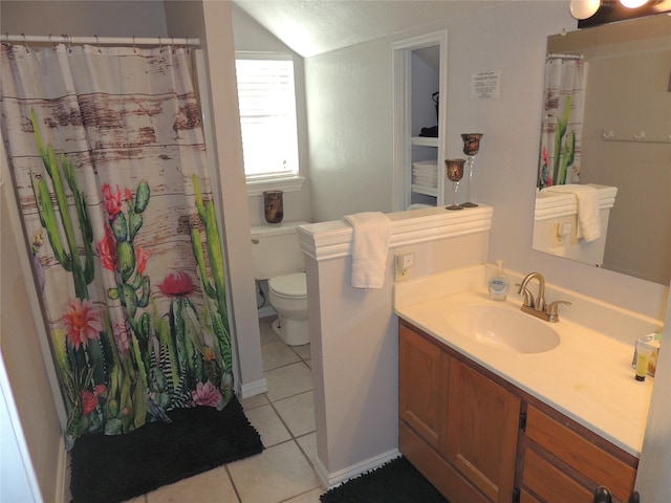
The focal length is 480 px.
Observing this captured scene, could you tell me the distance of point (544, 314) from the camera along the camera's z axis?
72.8 inches

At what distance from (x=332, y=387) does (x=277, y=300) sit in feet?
4.33

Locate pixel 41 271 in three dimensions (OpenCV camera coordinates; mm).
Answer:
(-1365, 95, 2215)

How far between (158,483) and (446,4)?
248cm

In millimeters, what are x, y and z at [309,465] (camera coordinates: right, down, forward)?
(-121, 1010, 2248)

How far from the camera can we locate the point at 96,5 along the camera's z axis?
2891 millimetres

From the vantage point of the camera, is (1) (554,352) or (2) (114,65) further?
(2) (114,65)

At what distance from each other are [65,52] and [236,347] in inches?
66.5

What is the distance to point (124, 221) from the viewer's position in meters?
2.33

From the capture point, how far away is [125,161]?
2.30 m

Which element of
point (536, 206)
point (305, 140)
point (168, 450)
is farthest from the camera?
point (305, 140)

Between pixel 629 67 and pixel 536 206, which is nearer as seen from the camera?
pixel 629 67

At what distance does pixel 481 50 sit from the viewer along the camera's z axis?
1991 mm

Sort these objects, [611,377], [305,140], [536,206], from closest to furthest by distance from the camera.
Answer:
[611,377] < [536,206] < [305,140]

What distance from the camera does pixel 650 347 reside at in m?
1.42

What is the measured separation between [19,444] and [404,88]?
2.38 m

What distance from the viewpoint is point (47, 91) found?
2.12 m

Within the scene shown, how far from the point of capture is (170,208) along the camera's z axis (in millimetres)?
2445

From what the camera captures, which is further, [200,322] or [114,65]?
[200,322]

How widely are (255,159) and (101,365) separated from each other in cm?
189

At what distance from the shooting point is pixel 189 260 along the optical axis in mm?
2545

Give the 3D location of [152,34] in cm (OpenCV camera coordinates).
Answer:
(-118, -140, 307)

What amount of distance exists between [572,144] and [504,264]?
0.60 meters
